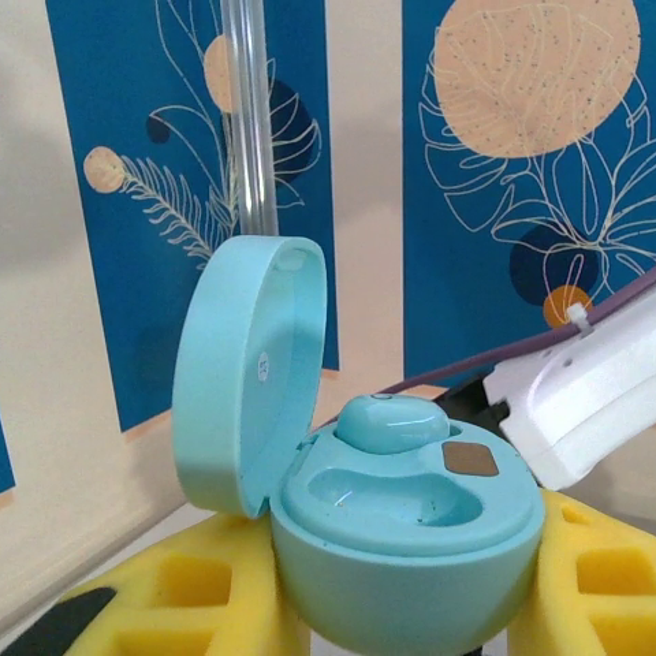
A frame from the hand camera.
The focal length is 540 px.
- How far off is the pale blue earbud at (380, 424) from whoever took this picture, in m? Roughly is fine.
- Looks like 0.09 m.
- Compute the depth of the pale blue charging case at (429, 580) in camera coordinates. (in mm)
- 60 mm.
